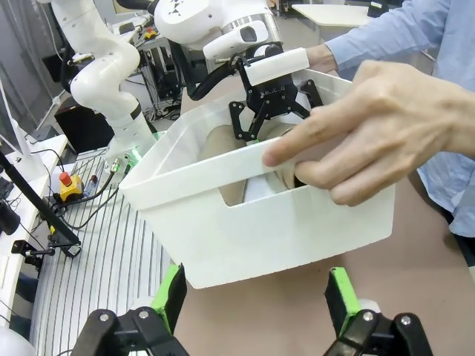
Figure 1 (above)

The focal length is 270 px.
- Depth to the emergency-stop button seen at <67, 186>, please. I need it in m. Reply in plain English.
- Looks like 0.807 metres.
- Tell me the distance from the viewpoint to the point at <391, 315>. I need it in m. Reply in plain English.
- The point at <391, 315> sits about 0.367 metres away.
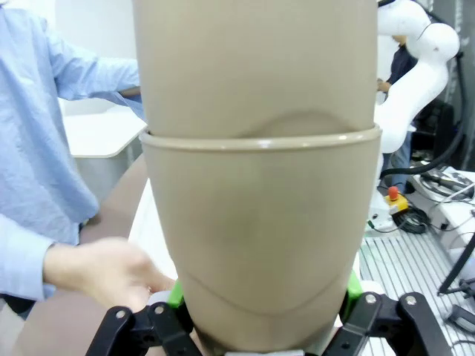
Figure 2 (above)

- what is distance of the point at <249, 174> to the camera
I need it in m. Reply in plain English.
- I'd estimate 0.064 metres.
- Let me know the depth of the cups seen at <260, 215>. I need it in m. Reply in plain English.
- I'd say 0.068 metres.
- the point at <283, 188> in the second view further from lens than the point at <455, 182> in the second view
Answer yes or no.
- No.
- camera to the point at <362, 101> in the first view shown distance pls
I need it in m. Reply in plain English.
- Maybe 0.144 metres.
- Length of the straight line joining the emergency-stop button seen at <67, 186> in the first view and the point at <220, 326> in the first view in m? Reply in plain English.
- About 0.733 metres apart.
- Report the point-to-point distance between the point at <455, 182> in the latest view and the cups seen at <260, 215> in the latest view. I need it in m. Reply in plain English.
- My estimate is 1.202 metres.
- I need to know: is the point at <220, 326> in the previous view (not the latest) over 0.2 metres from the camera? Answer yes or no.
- Yes.
